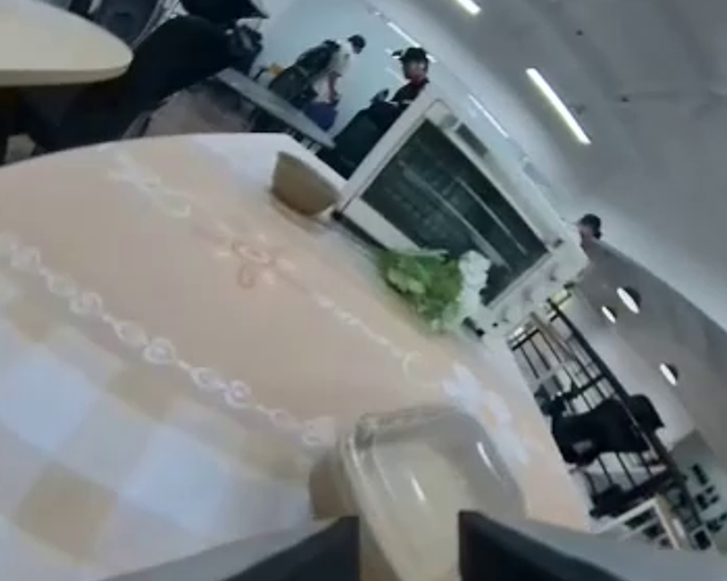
Q: closer to camera: the spot at pixel column 268, row 374 or the spot at pixel column 356, row 247?
A: the spot at pixel column 268, row 374
Q: Say whether the spot at pixel column 549, row 154 sits closer to the lens than the spot at pixel column 266, row 146 does. Write 1 for yes and 0 for no.
A: 0
Q: Along the viewing direction, how far away is the spot at pixel column 117, row 345? No need to be exact.
A: about 14 cm
Q: Depth to the spot at pixel column 557, row 403, please. No need to be exact.
A: about 218 cm
Q: Estimate the true distance between the spot at pixel column 557, row 403 and the spot at pixel column 356, row 247. No need to be exact.
A: about 252 cm
